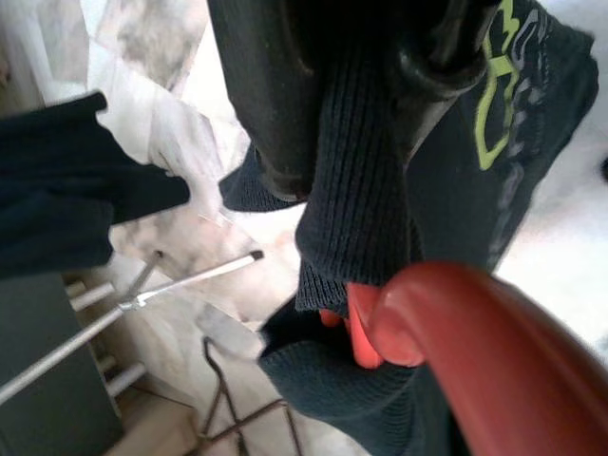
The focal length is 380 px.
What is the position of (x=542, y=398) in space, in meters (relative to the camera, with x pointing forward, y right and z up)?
(0.047, 0.030, -0.020)

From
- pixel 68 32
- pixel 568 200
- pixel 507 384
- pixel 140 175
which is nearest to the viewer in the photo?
pixel 507 384

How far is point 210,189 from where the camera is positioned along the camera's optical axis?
107.5 centimetres

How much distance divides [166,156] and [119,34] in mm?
353

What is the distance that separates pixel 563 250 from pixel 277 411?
38.84 inches

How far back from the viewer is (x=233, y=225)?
1074mm

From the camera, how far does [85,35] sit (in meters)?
1.13

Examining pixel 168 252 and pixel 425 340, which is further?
pixel 168 252

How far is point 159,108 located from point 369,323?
3.772 feet

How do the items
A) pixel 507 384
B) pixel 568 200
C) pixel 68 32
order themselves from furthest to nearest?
1. pixel 68 32
2. pixel 568 200
3. pixel 507 384

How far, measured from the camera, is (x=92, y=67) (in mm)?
1166

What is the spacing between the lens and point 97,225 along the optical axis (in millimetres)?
726

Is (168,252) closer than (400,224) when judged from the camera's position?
No

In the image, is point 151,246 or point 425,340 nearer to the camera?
point 425,340

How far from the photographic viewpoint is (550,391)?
4.7 centimetres

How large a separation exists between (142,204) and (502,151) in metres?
0.82

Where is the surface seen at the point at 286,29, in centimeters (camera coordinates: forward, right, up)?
(5.2, -0.2, 2.8)

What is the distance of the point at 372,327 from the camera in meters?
0.07

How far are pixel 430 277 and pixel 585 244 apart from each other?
0.75m

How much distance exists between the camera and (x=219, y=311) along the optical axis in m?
1.24

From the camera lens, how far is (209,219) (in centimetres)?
111.9

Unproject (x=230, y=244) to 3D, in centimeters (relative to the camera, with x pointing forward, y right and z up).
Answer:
(110.9, -21.4, -2.6)

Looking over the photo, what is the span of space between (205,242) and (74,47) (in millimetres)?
739
